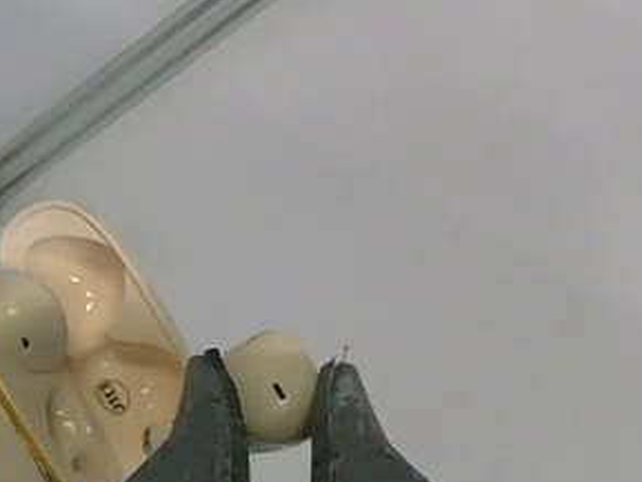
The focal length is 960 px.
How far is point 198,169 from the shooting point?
2.636 feet

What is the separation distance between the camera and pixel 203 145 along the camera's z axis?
80.7 centimetres

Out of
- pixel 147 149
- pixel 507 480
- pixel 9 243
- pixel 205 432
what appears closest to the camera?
pixel 205 432

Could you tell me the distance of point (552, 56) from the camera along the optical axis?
0.693m

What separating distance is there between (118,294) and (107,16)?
2.191ft

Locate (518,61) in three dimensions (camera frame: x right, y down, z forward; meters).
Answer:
(0.143, -0.130, 0.704)

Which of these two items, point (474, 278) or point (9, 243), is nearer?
point (9, 243)

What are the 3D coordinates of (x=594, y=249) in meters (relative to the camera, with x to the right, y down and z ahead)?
(0.184, 0.006, 0.652)

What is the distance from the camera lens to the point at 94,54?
81.9cm

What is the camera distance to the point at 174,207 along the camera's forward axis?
0.806m

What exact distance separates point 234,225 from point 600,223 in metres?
0.288

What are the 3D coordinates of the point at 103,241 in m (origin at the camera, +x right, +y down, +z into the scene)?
(-0.038, 0.000, 0.165)

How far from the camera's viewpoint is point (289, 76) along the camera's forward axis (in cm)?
78.5

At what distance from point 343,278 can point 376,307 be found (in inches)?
1.42

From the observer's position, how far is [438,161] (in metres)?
0.714

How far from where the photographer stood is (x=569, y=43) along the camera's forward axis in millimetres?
690

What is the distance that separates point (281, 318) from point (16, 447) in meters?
0.593

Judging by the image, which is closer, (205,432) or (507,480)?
(205,432)

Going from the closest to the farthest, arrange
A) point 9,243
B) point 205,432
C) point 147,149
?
1. point 205,432
2. point 9,243
3. point 147,149

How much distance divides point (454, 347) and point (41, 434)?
1.795 feet

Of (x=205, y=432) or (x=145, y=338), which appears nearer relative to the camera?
(x=205, y=432)

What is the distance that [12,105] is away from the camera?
2.724 ft

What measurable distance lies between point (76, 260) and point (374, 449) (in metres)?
0.079
